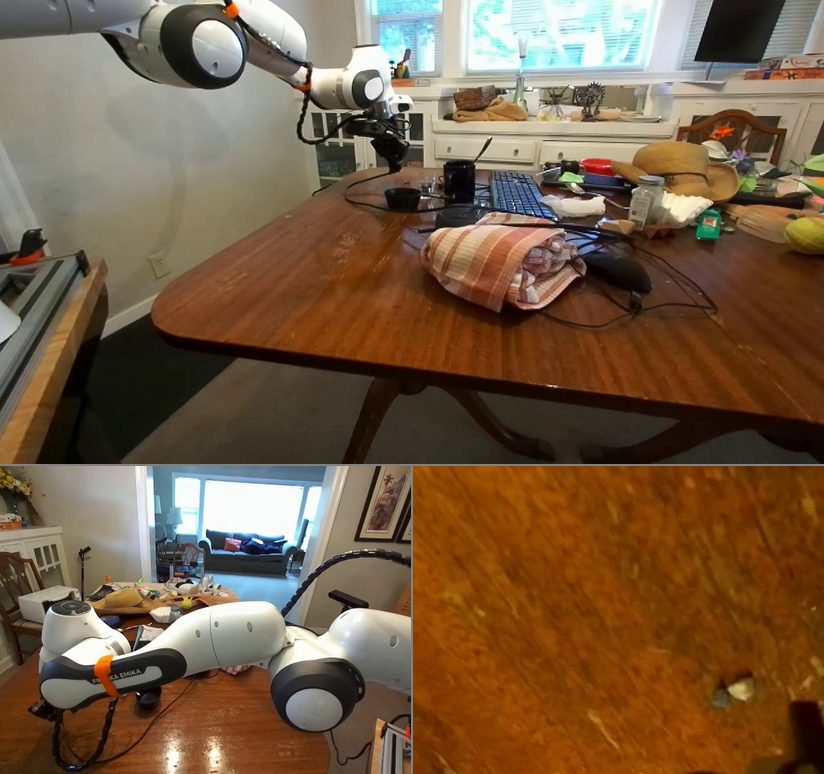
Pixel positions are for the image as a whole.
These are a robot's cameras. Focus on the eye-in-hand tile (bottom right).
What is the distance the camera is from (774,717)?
0.217m

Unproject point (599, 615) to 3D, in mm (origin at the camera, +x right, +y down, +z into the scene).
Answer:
(-5, -1, 198)

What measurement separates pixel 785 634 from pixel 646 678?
47 millimetres

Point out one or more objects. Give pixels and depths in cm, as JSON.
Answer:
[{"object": "wooden table", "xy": [603, 580], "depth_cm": 19.1}]

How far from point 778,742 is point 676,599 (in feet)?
0.230

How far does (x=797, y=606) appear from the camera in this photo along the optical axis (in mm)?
191

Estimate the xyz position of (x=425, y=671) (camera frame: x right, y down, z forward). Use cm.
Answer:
(-5.9, 1.7, 21.6)

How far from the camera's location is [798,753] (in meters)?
0.136

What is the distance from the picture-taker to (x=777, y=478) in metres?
0.170

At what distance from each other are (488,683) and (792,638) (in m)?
0.097

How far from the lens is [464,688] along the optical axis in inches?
8.60

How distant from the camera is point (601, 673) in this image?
21.1 cm

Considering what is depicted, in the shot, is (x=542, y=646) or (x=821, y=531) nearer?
(x=821, y=531)

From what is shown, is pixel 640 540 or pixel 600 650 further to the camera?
pixel 600 650

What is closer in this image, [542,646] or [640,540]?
[640,540]

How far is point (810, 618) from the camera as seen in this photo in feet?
0.632

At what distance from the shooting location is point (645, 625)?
199 mm

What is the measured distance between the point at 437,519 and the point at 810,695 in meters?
0.124
